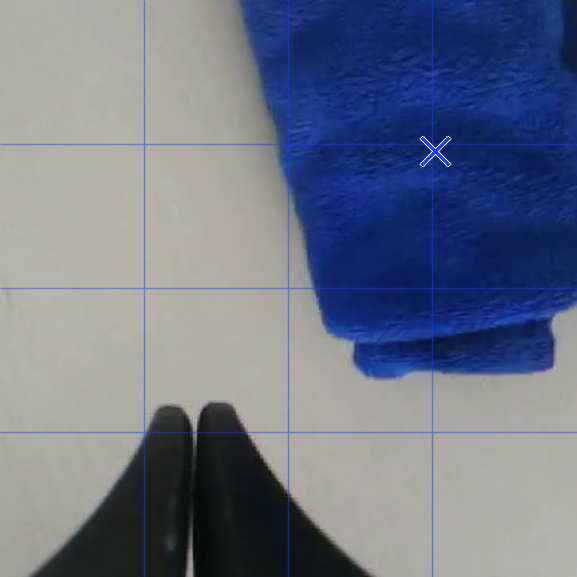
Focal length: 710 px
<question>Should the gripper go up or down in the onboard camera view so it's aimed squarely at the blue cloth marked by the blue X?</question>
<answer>up</answer>
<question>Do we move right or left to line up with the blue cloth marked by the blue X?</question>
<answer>right</answer>
